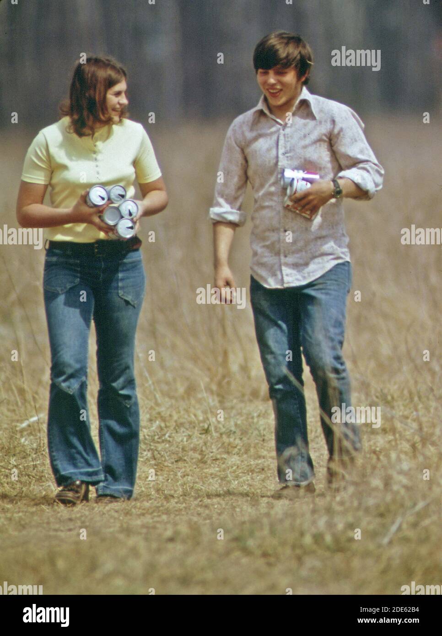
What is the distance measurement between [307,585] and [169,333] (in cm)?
698

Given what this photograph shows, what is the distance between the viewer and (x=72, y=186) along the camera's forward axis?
769 cm

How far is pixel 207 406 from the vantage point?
36.3 ft

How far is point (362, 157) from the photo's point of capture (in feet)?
25.5

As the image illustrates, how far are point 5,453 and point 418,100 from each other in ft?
149

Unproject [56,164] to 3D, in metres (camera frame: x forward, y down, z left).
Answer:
(7.65, -0.60, 0.65)

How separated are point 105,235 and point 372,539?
6.44 feet

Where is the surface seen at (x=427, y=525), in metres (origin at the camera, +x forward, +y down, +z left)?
(6.41, 0.68, -0.68)

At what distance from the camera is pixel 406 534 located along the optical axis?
634 cm

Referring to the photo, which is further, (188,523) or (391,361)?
(391,361)

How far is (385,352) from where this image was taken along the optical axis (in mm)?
12531

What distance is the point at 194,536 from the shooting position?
21.7 ft

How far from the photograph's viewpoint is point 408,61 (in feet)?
192

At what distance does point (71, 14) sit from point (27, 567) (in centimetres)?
3881

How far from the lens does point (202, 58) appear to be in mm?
53562

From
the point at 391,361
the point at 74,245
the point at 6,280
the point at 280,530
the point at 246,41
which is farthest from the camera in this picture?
the point at 246,41

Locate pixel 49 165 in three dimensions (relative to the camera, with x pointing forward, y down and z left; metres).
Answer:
(7.69, -0.60, 0.68)

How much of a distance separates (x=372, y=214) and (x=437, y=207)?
75 cm

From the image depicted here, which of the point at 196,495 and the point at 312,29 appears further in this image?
the point at 312,29

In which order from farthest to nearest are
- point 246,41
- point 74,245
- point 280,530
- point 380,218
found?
1. point 246,41
2. point 380,218
3. point 74,245
4. point 280,530

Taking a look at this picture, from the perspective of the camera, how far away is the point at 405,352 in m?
12.0

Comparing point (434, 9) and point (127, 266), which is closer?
point (127, 266)

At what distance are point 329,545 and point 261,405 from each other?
563 cm
